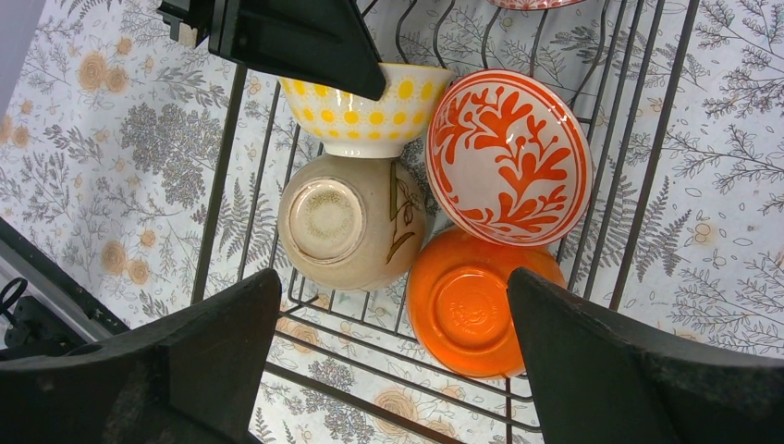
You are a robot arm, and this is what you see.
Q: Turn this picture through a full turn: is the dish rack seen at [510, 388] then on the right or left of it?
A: right
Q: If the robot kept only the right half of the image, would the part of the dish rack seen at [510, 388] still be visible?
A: yes
